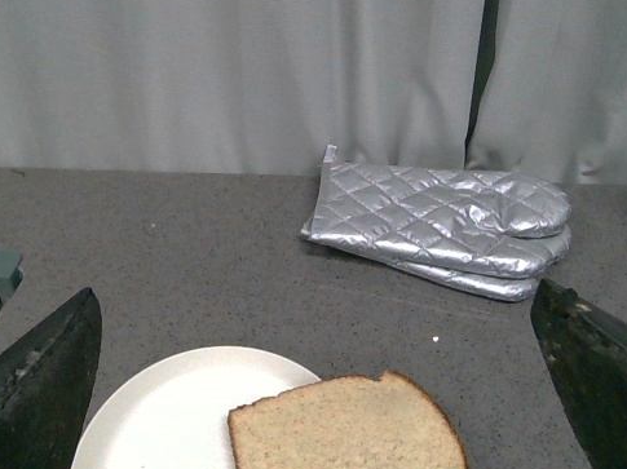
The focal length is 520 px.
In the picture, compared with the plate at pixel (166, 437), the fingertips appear higher.
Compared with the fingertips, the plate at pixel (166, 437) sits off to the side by 0.07 m to the left.
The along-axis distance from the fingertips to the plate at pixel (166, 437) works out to 0.14 m.
